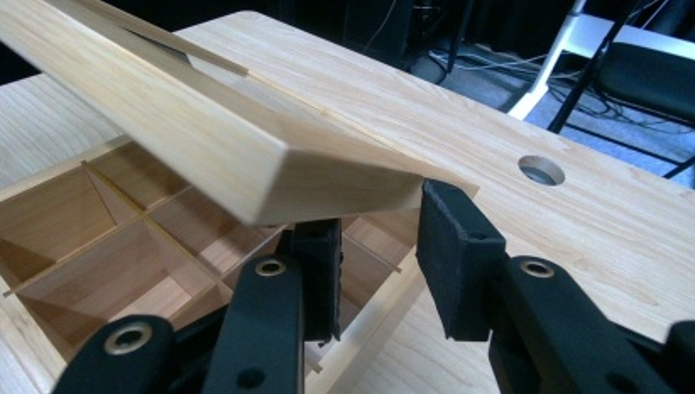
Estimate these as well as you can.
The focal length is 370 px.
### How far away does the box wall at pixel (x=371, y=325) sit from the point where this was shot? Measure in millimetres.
182 millimetres.

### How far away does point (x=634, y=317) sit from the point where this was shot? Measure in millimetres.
284 millimetres.

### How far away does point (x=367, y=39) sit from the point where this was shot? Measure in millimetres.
1522 millimetres.

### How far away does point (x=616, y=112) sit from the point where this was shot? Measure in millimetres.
1715 millimetres.

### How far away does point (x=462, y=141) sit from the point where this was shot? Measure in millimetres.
427 millimetres.

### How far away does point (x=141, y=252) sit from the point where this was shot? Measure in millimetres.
231 millimetres.

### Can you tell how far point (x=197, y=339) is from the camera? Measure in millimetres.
64 millimetres.

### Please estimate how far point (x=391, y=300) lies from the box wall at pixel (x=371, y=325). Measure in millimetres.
19 millimetres.

